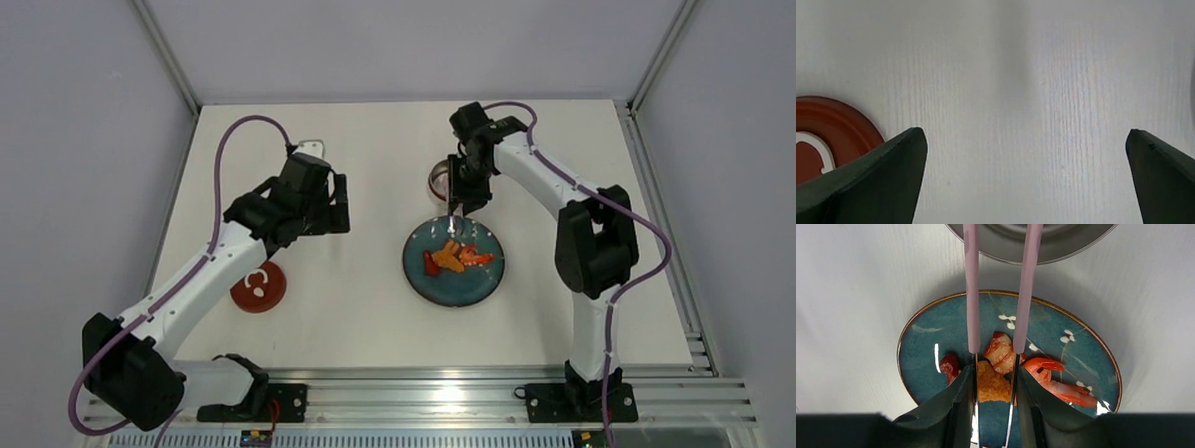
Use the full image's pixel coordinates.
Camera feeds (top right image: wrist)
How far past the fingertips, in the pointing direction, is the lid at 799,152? 2.7in.
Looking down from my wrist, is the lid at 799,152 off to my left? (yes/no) Yes.
